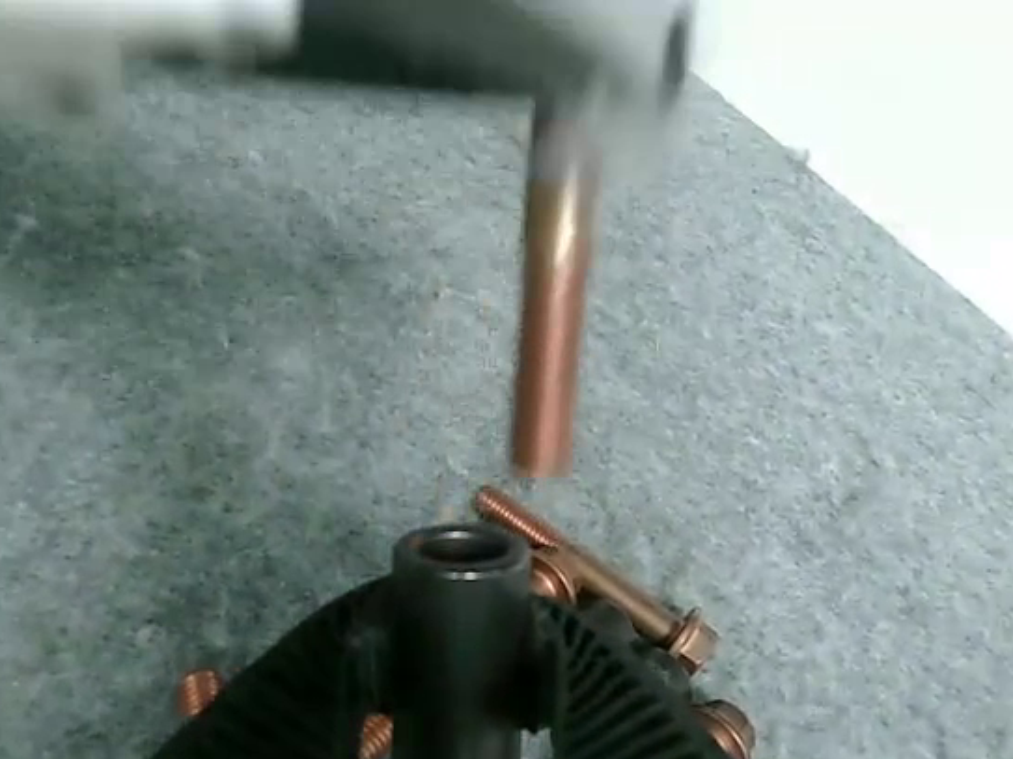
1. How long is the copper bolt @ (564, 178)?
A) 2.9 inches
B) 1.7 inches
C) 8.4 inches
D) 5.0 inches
B) 1.7 inches
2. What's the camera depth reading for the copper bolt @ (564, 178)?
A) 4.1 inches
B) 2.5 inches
A) 4.1 inches
